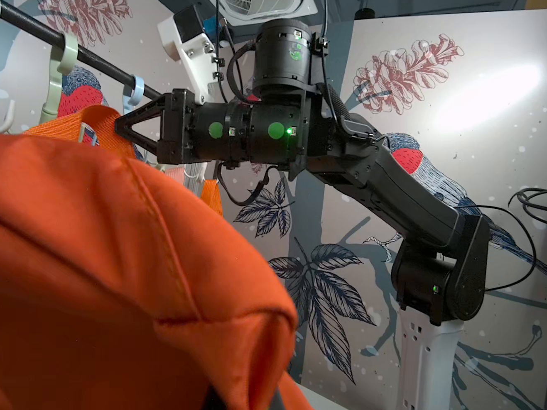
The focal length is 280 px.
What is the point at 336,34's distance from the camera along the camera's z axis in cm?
78.9

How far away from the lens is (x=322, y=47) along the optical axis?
27.4 centimetres

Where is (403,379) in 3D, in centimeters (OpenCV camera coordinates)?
(18.3, 23.3, 43.8)

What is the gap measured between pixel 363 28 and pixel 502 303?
699 mm

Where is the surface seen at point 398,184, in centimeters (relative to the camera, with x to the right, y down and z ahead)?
(14.0, -2.3, 34.0)

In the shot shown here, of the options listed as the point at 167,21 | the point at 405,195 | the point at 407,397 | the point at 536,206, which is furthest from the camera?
the point at 536,206

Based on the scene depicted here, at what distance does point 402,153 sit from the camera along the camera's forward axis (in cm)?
74.2

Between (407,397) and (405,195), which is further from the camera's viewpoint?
(407,397)

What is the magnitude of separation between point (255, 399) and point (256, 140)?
0.719ft

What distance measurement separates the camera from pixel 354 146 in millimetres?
284

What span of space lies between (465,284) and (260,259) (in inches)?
15.58

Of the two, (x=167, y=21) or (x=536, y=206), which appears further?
(x=536, y=206)

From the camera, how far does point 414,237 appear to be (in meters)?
0.39

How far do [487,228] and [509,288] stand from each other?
39.6cm

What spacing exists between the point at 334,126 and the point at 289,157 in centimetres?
5.3

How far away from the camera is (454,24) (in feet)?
2.33

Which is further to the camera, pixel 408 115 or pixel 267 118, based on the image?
pixel 408 115

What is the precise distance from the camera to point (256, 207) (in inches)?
35.06

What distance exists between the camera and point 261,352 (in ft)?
0.23

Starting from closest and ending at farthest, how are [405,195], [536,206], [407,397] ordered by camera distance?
[405,195]
[407,397]
[536,206]

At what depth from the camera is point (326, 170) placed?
0.30 meters

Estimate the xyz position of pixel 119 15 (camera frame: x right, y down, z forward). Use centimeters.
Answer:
(-42.1, -48.7, 70.2)
